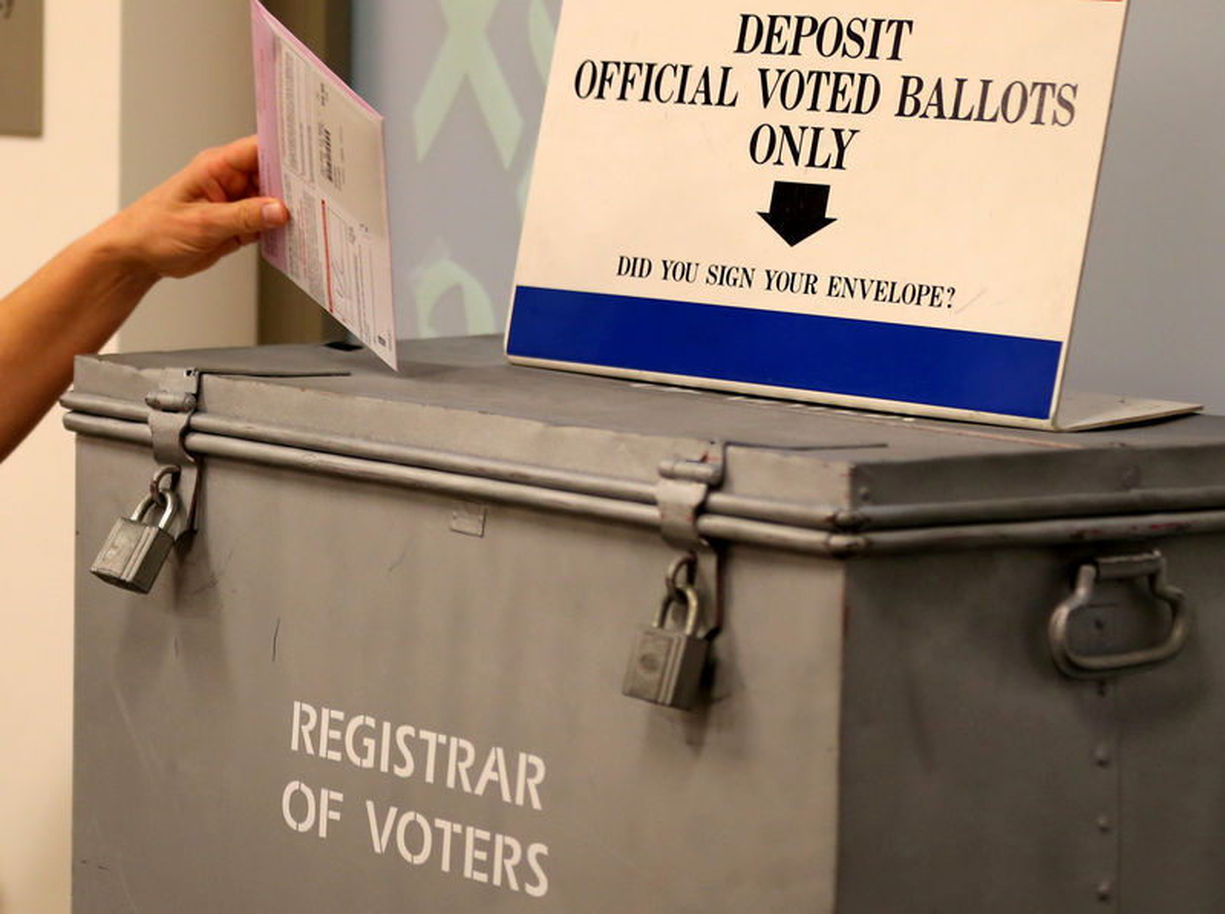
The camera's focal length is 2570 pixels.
For this image, determine the depth of the metal handle at (1086, 594). Answer in a sentence.
The depth is 1.46 m.
Range to the surface at (374, 299)? Tell me briefly.
1.77 m from the camera.
which one closer to camera, the surface at (819, 605) or the surface at (671, 75)? Tell me briefly.
Closer: the surface at (819, 605)
